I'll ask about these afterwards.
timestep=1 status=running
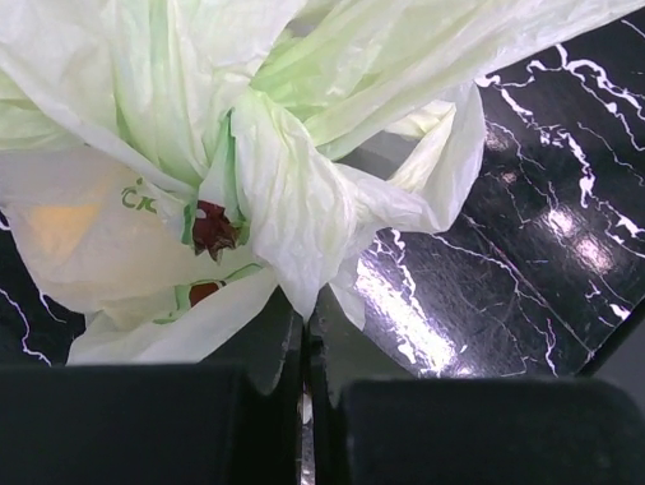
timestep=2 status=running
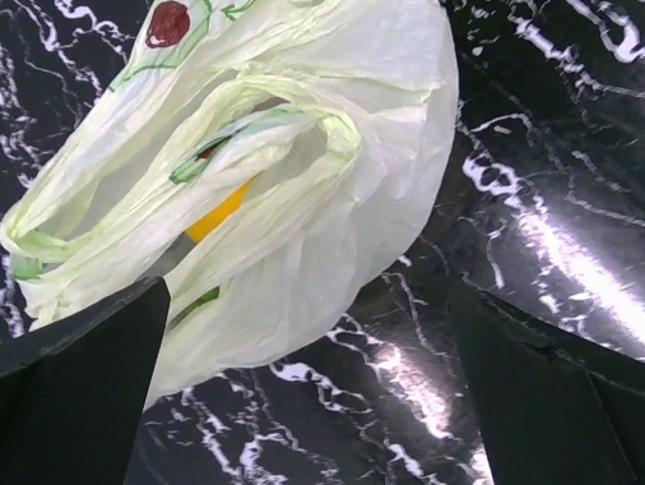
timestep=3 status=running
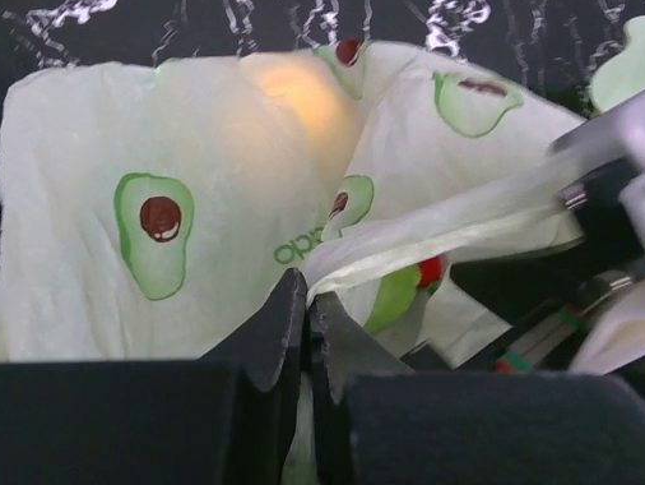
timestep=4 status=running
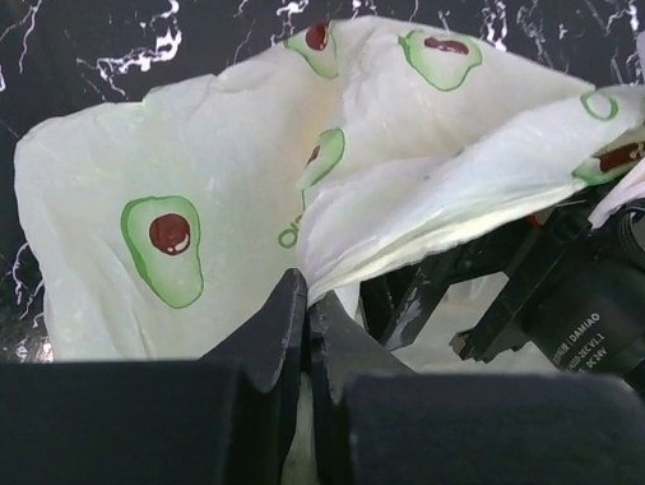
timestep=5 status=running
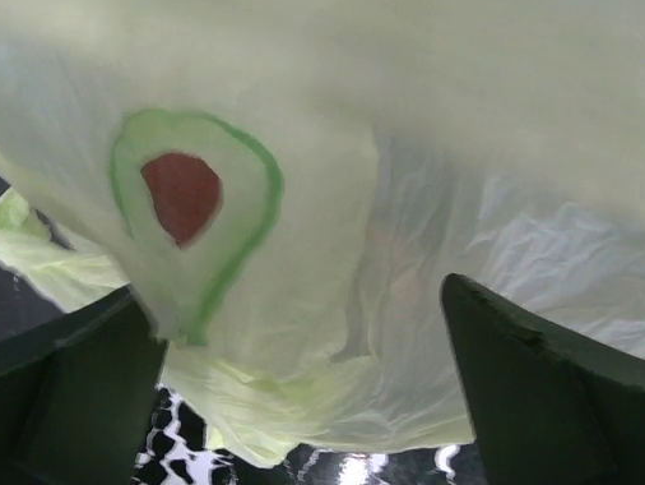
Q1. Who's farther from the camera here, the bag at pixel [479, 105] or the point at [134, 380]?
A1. That's the bag at pixel [479, 105].

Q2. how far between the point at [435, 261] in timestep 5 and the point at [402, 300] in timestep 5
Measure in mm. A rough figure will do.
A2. ~21 millimeters

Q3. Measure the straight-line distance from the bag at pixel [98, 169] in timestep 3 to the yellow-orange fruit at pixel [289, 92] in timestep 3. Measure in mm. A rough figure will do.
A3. It comes to 133 millimeters.

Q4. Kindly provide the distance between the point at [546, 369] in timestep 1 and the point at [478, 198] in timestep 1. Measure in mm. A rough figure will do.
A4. Roughly 116 millimeters.

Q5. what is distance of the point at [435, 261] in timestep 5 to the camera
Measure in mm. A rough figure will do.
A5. That's 203 millimeters.

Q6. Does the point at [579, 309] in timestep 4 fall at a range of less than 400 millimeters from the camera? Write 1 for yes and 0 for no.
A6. 1

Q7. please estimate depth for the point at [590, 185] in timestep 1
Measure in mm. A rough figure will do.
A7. 326 millimeters, roughly.

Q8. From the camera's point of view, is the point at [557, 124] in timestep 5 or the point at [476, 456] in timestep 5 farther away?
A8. The point at [557, 124] in timestep 5, I'd say.

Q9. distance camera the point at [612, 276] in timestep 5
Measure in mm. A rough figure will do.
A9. The depth is 203 millimeters.

